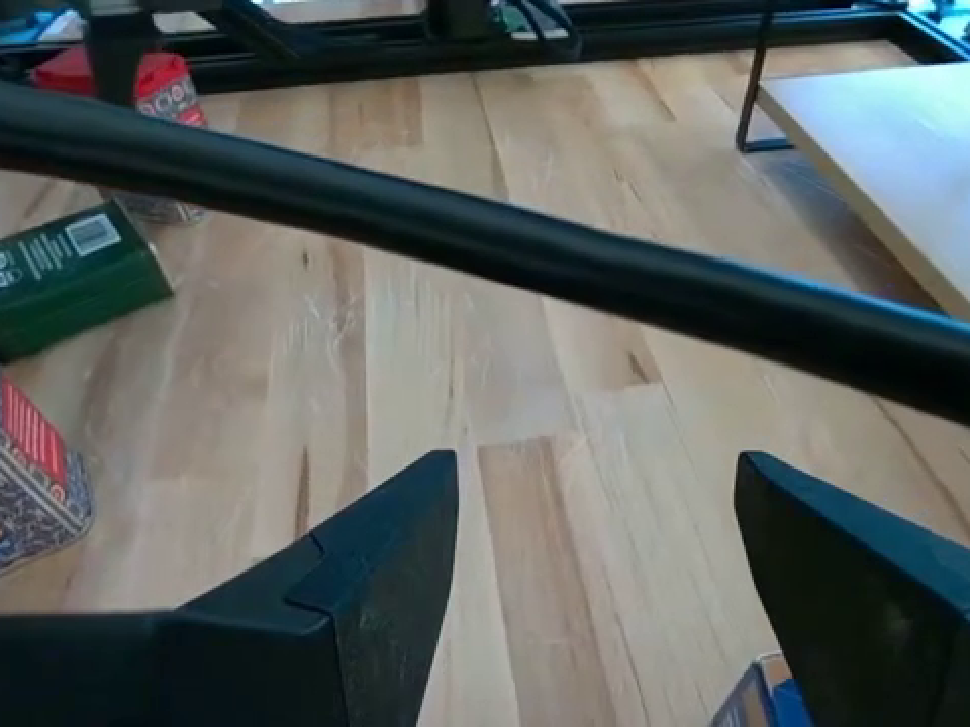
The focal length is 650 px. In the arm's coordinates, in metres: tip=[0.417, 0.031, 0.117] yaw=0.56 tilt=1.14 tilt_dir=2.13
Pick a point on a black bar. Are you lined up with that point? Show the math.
Black bar: at (813, 324)
Going straight down, the gripper lands at: (573, 718)
Offset right in the image ~ 0.011 m
Offset up in the image ~ -0.026 m (as if seen from straight overhead; perspective puts the point's pixel above the landing spot)
Image right, in the arm's axes = (cos(yaw), sin(yaw)) = (cos(0.56), sin(0.56)) = (0.847, 0.531)
Image up, in the arm's axes = (-sin(yaw), cos(yaw)) = (-0.531, 0.847)
Move = offset right * image right + offset up * image up = 0.011 * (0.847, 0.531) + (-0.026) * (-0.531, 0.847) = (0.023, -0.016) m
Goal = tip + move = (0.417, 0.031) + (0.023, -0.016) = (0.440, 0.015) m
Distance to move = sqrt(0.023**2 + (-0.016)**2) = 0.028 m
Lined up (within 0.02 m)? 0.028 >= 0.02, so no
